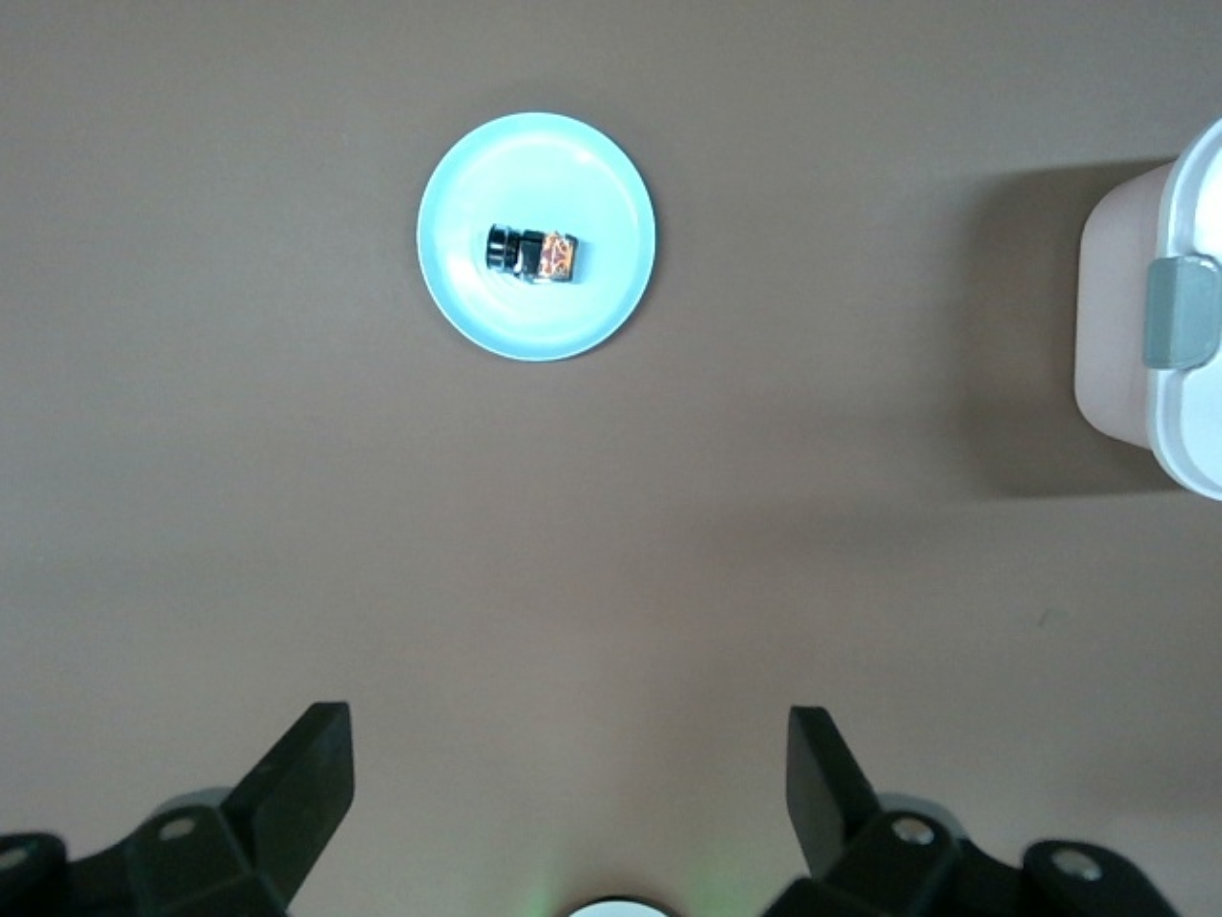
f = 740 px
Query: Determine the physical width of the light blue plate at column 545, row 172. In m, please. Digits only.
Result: 0.185
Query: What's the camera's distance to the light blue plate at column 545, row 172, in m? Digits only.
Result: 0.574
